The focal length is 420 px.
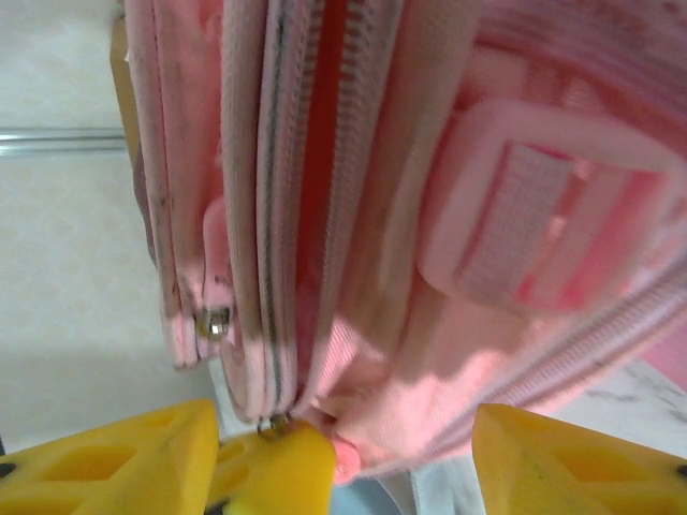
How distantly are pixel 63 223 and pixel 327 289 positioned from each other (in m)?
0.739

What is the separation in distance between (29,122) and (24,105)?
0.048m

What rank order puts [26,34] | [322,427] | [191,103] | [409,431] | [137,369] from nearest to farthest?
[191,103], [409,431], [322,427], [26,34], [137,369]

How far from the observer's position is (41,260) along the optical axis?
65.2cm

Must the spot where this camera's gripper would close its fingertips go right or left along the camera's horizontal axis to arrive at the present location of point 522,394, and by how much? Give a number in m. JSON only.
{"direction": "right", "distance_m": 0.048}

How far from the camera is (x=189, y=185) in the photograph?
3.84 inches

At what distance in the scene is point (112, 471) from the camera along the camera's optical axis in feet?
0.239

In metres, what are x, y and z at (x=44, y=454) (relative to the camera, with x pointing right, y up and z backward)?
(-0.048, -0.031, -0.068)

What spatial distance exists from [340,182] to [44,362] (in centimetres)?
71.7

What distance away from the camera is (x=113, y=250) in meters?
0.708

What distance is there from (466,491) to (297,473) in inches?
5.73

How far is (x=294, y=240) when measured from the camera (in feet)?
0.299

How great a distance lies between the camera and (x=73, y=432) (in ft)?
2.023

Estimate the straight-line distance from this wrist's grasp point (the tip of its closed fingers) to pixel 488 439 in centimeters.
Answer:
3.0

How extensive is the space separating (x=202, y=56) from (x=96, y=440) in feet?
0.249

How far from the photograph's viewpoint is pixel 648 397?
0.147 metres

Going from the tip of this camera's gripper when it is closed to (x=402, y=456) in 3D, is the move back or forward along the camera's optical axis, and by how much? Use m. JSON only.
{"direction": "forward", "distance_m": 0.042}

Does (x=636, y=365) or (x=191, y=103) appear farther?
(x=636, y=365)

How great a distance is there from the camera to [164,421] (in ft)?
0.263

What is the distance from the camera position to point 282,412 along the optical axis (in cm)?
13.5

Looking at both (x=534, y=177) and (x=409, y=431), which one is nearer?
(x=534, y=177)

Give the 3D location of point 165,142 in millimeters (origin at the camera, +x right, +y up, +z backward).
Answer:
(-38, 26, -91)

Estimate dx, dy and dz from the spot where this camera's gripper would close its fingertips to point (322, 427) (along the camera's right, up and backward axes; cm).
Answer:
(-0.8, -2.2, -5.4)

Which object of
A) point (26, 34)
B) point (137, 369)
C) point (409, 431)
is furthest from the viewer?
point (137, 369)

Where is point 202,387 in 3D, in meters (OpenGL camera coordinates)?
(-0.242, -0.218, -0.722)

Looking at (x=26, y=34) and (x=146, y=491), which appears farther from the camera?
(x=26, y=34)
